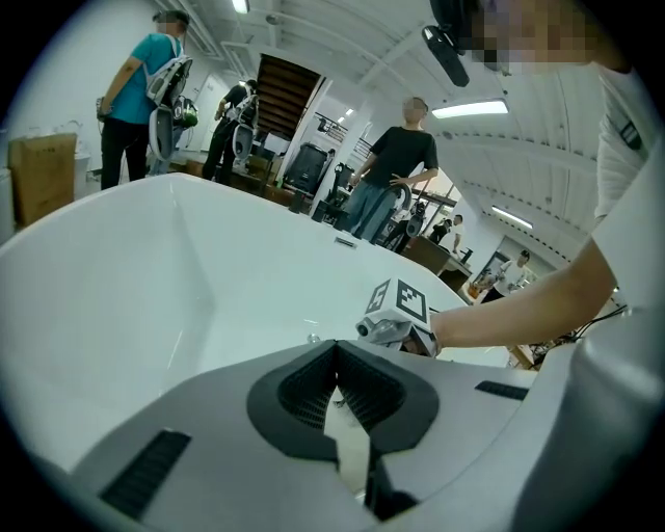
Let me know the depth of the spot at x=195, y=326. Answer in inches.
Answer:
About 17.0in.
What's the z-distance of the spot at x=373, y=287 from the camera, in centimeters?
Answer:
About 81.7cm.
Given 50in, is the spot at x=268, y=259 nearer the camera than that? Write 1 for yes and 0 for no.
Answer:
1
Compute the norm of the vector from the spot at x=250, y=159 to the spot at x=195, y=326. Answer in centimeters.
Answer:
About 297.7cm.
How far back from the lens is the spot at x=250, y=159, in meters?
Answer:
About 2.279m.
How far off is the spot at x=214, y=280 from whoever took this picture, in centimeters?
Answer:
About 53.5cm.
